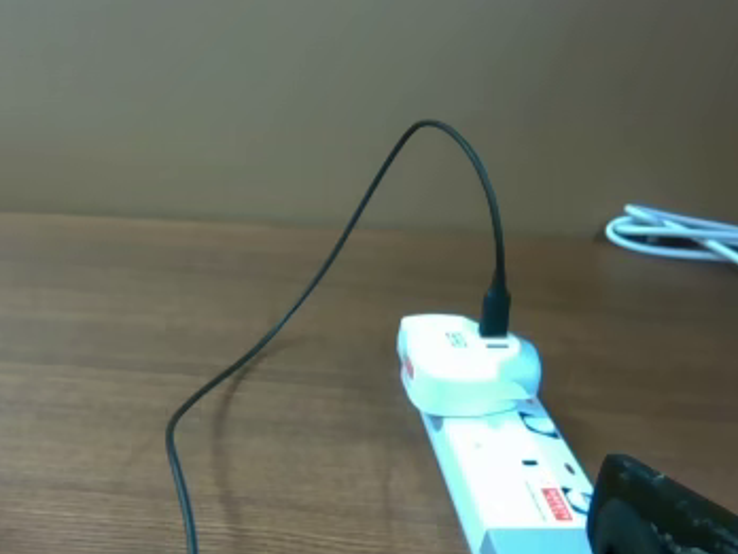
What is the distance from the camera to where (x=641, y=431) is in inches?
17.06

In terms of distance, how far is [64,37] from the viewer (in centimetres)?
54.2

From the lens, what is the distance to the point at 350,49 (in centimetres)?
57.7

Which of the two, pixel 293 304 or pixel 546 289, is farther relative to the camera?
pixel 546 289

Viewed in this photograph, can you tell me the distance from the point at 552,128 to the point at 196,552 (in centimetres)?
47.6

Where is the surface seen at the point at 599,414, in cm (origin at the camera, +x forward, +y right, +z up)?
(44.2, 13.5, -8.2)

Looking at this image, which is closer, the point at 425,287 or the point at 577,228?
the point at 425,287

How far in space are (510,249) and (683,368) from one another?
0.187 metres

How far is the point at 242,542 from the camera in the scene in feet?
1.048

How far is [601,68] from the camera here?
2.006 feet

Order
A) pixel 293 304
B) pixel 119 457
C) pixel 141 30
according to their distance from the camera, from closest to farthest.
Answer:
pixel 119 457
pixel 293 304
pixel 141 30

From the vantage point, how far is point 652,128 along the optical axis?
643 mm

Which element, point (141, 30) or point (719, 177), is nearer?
point (141, 30)

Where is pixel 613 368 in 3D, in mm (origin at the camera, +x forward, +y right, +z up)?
(489, 159, -59)

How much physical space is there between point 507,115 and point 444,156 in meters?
0.064

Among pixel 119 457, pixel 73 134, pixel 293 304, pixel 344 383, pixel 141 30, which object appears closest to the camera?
pixel 119 457

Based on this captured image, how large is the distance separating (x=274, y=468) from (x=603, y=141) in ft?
1.438

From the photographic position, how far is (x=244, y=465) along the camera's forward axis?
0.363m

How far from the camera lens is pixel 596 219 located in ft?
2.233

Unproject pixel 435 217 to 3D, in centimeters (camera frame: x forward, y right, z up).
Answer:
(66.1, 6.0, 5.6)

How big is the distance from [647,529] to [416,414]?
13.20 inches

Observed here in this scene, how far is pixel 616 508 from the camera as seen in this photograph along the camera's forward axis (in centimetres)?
9.6

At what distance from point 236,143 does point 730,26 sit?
0.424 metres
